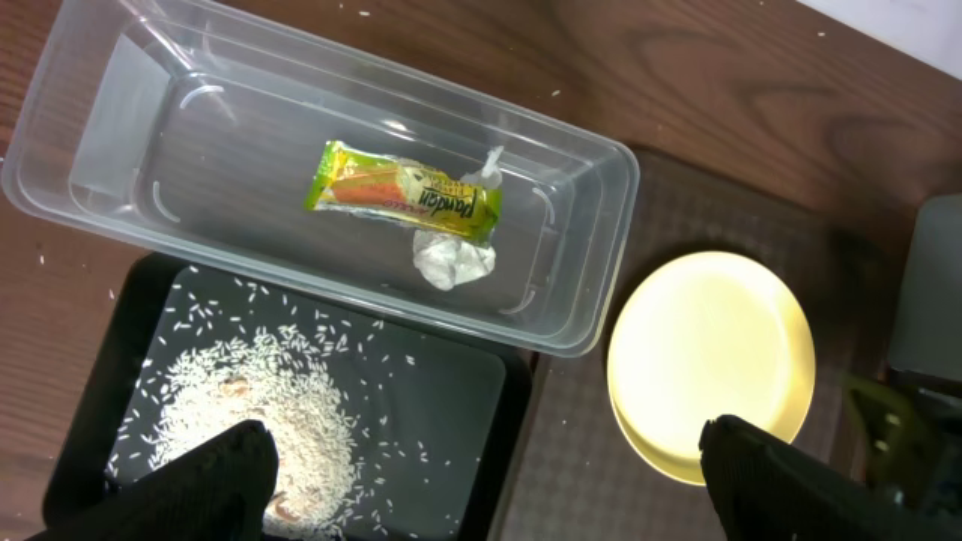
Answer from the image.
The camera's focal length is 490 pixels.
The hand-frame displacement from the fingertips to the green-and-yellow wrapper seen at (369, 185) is 79 millimeters to the left, 23 millimeters down and 258 millimeters forward.
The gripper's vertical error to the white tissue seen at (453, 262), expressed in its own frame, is 73 millimeters down.
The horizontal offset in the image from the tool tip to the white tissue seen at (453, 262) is 22 millimeters to the left.
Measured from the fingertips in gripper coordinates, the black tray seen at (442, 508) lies 31 millimeters to the left, 250 millimeters down and 180 millimeters forward.
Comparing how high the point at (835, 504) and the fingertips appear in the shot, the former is lower.
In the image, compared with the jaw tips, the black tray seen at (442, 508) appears lower.
